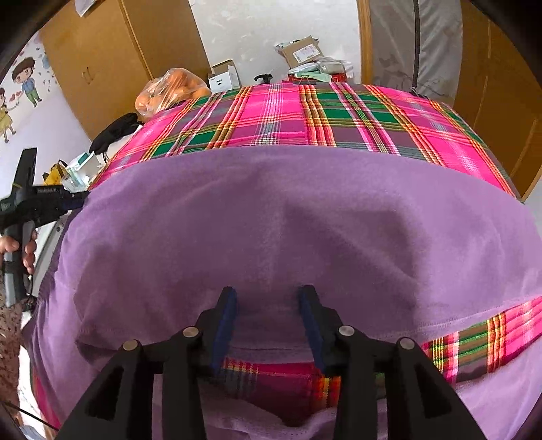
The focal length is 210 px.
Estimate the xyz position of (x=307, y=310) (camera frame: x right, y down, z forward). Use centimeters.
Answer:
(1.9, 3.6, 9.8)

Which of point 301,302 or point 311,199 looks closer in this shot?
point 301,302

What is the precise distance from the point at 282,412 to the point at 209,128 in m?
0.354

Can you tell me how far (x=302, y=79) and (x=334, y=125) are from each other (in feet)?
2.801

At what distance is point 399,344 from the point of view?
0.205 ft

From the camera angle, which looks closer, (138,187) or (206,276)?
(206,276)

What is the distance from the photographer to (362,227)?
13.9 cm

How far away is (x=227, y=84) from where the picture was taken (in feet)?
3.275

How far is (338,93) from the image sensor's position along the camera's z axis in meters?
0.301

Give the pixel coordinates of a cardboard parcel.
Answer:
[301, 51]

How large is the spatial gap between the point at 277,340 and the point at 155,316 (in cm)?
8.5

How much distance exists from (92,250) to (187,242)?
0.127 m

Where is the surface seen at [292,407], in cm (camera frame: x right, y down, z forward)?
(1.4, 10.1, 9.3)

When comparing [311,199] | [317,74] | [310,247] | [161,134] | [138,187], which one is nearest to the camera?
[310,247]

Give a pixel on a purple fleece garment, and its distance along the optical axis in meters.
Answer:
(271, 210), 0.156 meters

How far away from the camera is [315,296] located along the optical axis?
10.5 cm

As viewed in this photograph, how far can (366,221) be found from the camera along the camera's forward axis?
141 millimetres

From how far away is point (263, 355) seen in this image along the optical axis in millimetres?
109

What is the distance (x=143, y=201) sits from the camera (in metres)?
0.186
